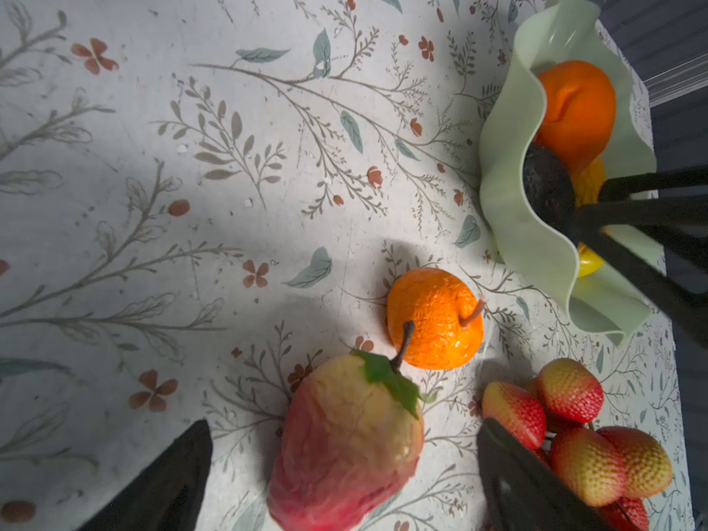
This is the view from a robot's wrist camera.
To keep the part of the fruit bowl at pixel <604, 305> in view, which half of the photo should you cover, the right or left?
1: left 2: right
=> 1
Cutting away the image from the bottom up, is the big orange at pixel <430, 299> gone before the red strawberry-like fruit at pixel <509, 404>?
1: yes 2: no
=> 2
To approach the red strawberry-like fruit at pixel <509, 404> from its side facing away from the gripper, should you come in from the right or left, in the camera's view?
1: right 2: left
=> 1
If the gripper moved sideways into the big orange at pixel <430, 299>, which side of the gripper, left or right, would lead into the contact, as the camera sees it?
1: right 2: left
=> 1
